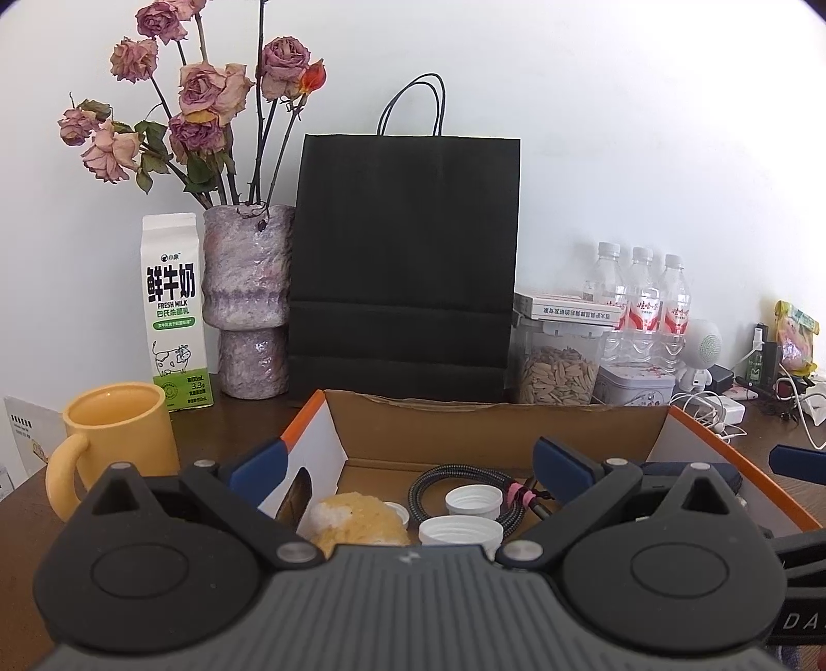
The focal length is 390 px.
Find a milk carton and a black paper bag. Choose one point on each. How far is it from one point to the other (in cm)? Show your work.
Milk carton: pixel (176, 315), depth ~ 37.6 cm
Black paper bag: pixel (406, 269), depth ~ 41.6 cm
Offset across the image ~ 26.3 cm
Depth offset = 41.6 - 37.6 = 4.0 cm
Straight-line distance = sqrt(offset across the image**2 + depth offset**2) = sqrt(26.3**2 + 4.0**2) = 26.6 cm
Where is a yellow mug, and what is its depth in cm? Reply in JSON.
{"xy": [116, 444], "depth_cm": 20.4}
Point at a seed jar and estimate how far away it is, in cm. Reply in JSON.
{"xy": [560, 369], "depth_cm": 42.7}
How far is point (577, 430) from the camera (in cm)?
30.9
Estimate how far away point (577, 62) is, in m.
0.441
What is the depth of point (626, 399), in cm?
41.8
